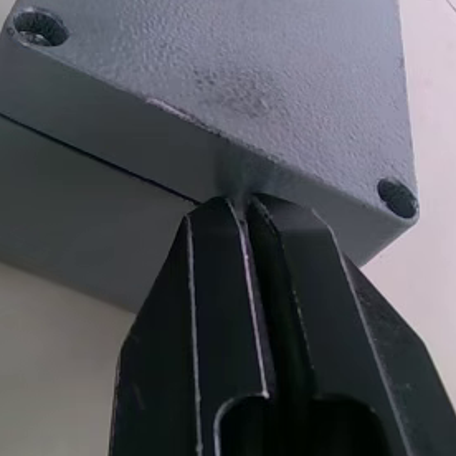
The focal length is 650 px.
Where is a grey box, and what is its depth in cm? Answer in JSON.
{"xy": [199, 48], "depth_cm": 10.2}
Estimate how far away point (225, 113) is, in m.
0.10
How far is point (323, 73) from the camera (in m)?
0.11
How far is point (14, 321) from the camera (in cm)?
12.5
